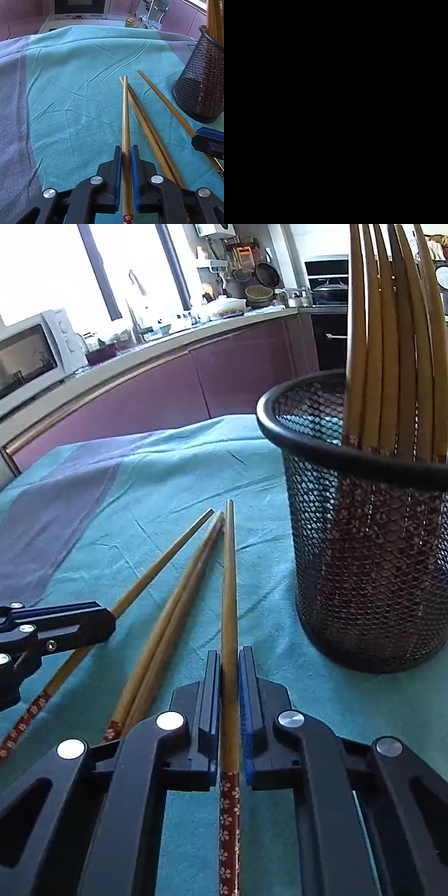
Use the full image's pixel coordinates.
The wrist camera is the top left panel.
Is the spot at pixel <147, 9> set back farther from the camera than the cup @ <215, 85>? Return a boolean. true
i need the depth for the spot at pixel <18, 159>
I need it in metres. 0.117 metres
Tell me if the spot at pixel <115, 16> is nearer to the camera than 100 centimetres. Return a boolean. false
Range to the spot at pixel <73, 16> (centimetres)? 195.1 centimetres
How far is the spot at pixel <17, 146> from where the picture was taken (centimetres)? 12.4 centimetres
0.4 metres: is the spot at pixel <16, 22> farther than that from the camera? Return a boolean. true
